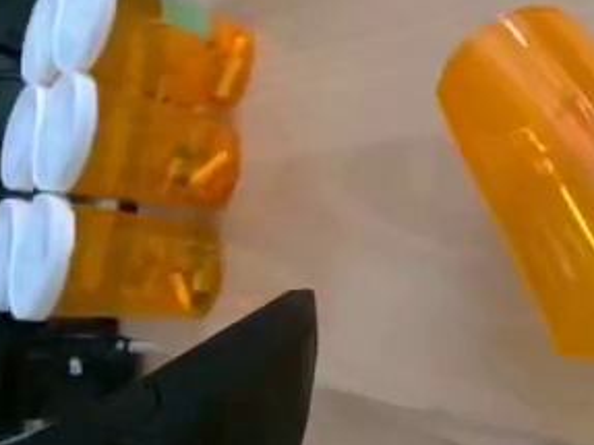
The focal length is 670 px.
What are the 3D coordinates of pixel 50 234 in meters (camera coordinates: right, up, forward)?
(-0.081, -0.004, 0.251)

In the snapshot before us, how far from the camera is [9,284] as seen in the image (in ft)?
0.93

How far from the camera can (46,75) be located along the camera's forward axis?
11.73 inches

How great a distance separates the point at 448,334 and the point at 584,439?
0.05 m

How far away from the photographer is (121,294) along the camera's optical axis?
0.881ft

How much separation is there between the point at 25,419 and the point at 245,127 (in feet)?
1.58

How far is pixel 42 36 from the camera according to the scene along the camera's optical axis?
1.016ft

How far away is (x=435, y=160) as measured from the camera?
7.63 inches

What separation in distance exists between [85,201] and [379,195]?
116mm

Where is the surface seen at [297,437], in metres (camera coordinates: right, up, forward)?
(0.001, -0.030, 0.097)

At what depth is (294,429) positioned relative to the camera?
0.313ft

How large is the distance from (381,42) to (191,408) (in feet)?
0.58

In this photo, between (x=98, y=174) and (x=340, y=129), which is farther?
(x=98, y=174)

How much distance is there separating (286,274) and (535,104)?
0.14m

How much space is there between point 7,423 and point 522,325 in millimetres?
595

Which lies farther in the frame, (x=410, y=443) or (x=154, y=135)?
(x=410, y=443)

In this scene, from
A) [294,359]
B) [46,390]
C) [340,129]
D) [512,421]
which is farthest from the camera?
[46,390]

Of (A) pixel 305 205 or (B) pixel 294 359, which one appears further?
(A) pixel 305 205

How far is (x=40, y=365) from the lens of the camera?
26.86 inches

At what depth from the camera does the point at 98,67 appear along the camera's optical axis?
0.865 ft

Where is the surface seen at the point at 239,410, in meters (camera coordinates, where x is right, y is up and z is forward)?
(-0.006, -0.021, 0.078)

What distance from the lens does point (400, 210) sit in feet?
0.67

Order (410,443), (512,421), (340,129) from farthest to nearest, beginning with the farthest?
(410,443), (340,129), (512,421)
